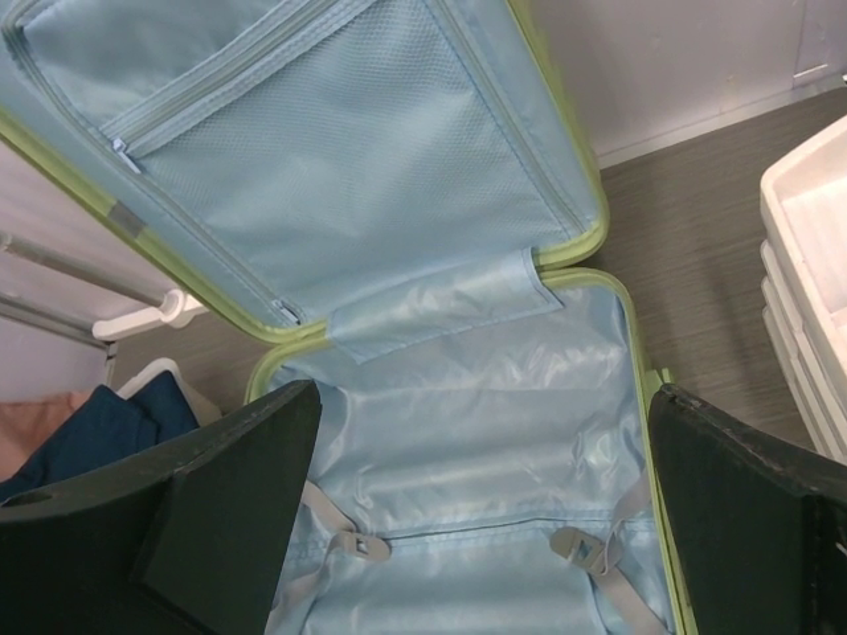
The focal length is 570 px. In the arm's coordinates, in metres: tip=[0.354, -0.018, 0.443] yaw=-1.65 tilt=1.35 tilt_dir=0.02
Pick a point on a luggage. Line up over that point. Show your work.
Luggage: at (320, 146)
Where the gripper would land: (679, 539)
Gap right in the image ≈ -0.214 m
Gap up in the image ≈ 0.296 m
Image right, in the arm's axes = (cos(yaw), sin(yaw)) = (cos(-1.65), sin(-1.65)) = (-0.079, -0.997)
Image up, in the arm's axes = (-sin(yaw), cos(yaw)) = (0.997, -0.079)
Move = gap right × image right + gap up × image up = -0.214 × (-0.079, -0.997) + 0.296 × (0.997, -0.079) = (0.312, 0.190) m
Goal = tip + move = (0.354, -0.018) + (0.312, 0.190) = (0.666, 0.172) m
Length of the move = √(0.312² + 0.190²) = 0.365 m
Lined up already (within 0.02 m)? 0.365 ≥ 0.02, so no
